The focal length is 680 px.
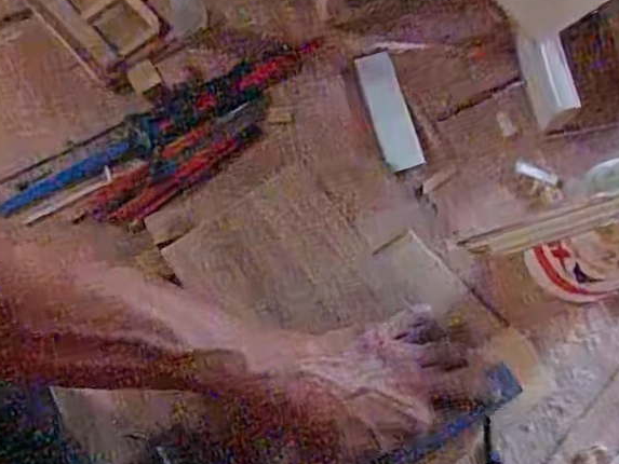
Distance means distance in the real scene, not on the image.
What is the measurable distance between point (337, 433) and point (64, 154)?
1.102 ft

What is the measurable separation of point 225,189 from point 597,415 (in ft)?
1.119

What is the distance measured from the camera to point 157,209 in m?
0.553

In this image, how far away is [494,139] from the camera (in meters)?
0.597

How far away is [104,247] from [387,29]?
30.8cm

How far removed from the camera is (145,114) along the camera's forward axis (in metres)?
0.589

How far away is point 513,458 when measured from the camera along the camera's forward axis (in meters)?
0.506

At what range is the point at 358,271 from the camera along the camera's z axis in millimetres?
528

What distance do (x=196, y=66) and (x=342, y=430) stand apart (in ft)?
1.148

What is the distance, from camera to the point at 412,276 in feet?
1.746

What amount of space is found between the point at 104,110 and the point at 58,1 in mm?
119

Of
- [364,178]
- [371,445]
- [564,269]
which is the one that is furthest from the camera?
[364,178]

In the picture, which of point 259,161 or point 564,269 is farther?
point 259,161

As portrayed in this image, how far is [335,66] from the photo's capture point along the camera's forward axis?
605 millimetres

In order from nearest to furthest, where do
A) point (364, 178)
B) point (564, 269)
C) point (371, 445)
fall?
point (371, 445)
point (564, 269)
point (364, 178)

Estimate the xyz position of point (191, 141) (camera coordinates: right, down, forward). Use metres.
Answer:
(-0.101, -0.076, 0.582)

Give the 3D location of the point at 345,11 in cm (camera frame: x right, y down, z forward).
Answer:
(3.0, -19.2, 61.0)

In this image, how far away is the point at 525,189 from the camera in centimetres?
57.5

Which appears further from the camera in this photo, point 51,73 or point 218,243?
point 51,73

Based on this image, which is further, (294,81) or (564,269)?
(294,81)

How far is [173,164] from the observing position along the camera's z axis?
572 millimetres

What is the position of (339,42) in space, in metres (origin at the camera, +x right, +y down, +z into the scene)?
(0.026, -0.165, 0.610)

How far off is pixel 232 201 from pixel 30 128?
190 millimetres
